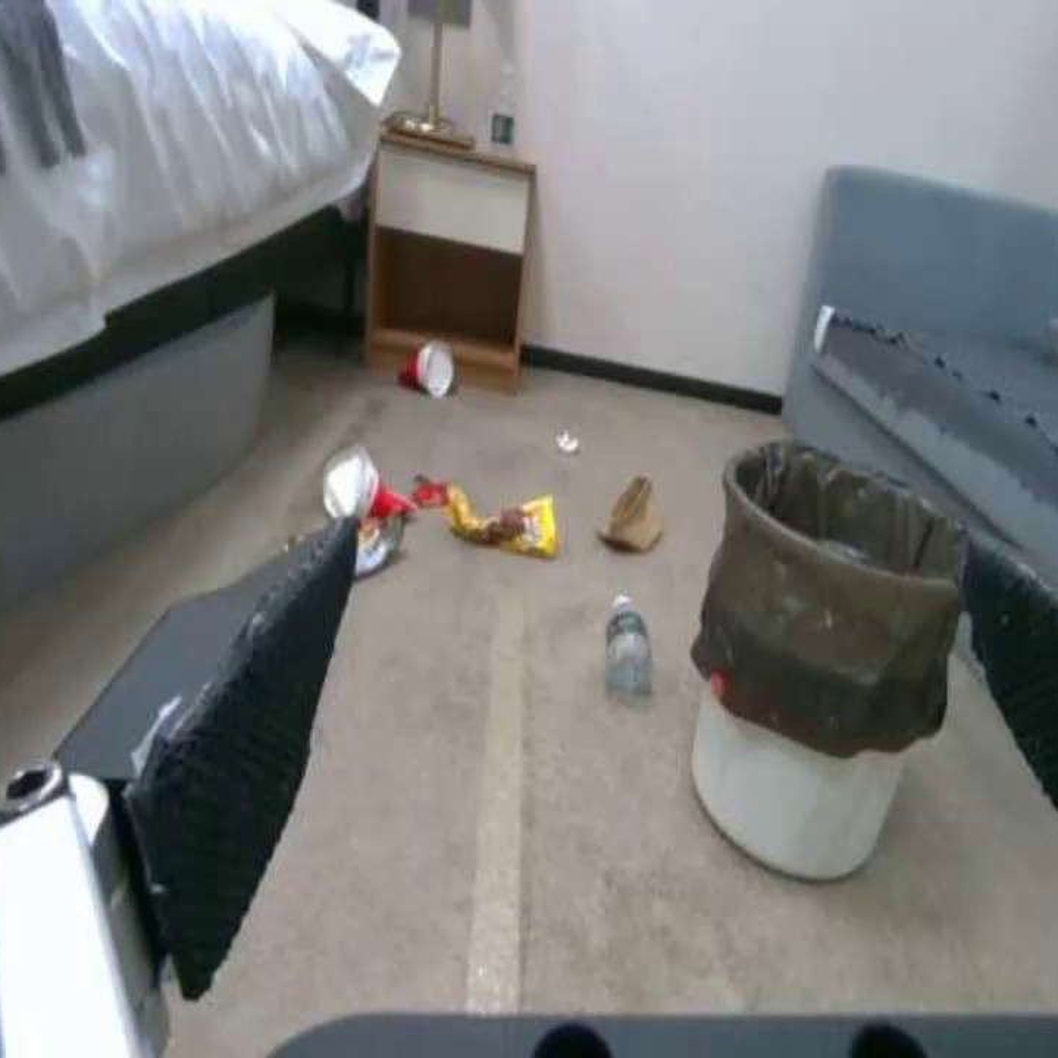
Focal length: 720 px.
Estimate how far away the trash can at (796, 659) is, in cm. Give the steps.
True size ≈ 21.7 cm
Opposite edges: (695, 641), (946, 687)
Apparent size = √((946 − 695)² + (687 − 641)²) = 255 px
Depth = focal length × true size ÷ apparent size = 720 × 21.7 ÷ 255 = 61.3 cm
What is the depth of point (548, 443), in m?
1.528
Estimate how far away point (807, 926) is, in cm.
63.2
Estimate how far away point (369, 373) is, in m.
1.689
